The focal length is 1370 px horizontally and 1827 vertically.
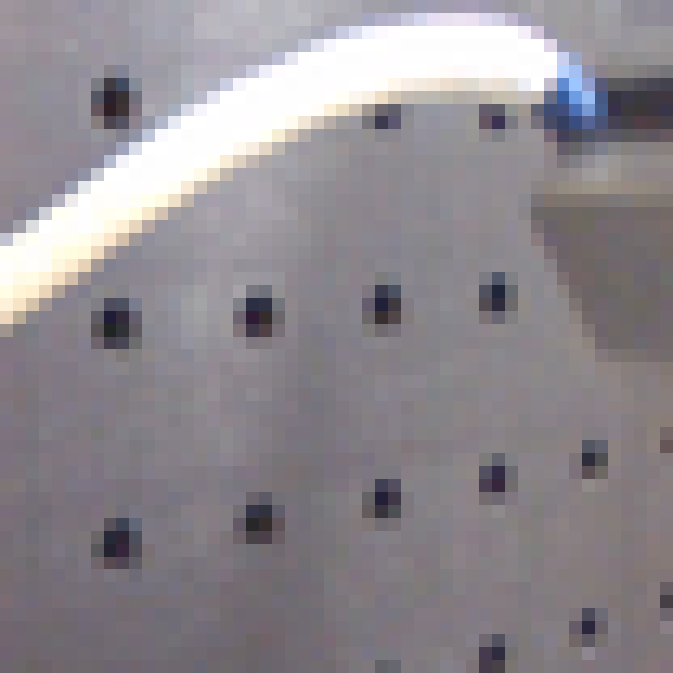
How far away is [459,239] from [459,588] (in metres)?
0.045

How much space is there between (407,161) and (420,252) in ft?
0.038

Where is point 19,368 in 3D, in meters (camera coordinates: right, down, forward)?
(-0.044, 0.004, 0.185)

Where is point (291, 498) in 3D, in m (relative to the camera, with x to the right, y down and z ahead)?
(-0.007, 0.019, 0.213)

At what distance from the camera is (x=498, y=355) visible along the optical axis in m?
0.236

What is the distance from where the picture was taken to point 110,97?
0.668ft

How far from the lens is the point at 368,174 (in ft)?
0.715

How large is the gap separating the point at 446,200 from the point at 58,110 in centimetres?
7.1

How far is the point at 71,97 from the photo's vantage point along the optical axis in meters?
0.187

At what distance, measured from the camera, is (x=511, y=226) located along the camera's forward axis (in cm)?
23.7

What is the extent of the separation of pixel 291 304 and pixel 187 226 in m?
0.020

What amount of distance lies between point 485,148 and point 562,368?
0.116 feet

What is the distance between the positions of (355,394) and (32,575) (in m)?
0.058

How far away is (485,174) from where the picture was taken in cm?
23.2

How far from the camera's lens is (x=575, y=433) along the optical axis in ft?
0.815

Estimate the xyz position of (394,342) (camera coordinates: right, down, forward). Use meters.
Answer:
(0.009, 0.001, 0.223)

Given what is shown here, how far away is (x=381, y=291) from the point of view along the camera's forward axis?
0.741ft

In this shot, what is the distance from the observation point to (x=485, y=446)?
0.235 m
